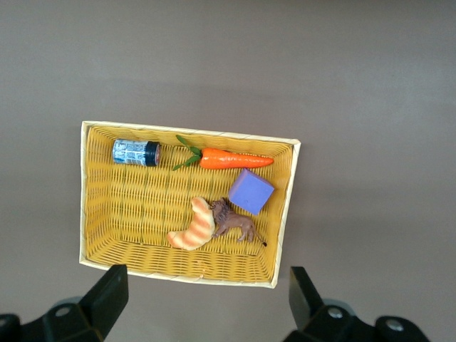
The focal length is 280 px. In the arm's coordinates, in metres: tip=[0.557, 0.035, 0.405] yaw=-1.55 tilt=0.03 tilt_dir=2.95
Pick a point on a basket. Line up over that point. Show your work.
Basket: pixel (132, 203)
Going straight down, the gripper lands at: (223, 172)
Offset right in the image ≈ -0.191 m
Offset up in the image ≈ -0.063 m
Image right, in the arm's axes = (cos(yaw), sin(yaw)) = (cos(-1.55), sin(-1.55)) = (0.021, -1.000)
Image up, in the arm's axes = (-sin(yaw), cos(yaw)) = (1.000, 0.021)
Move = offset right · image right + offset up · image up = -0.191 · (0.021, -1.000) + (-0.063) · (1.000, 0.021) = (-0.067, 0.190) m
Goal = tip + move = (0.557, 0.035) + (-0.067, 0.190) = (0.490, 0.225) m
Distance to move = √((-0.067)² + 0.190²) = 0.201 m
Lined up before moving (within 0.02 m)? 0.201 ≥ 0.02, so no
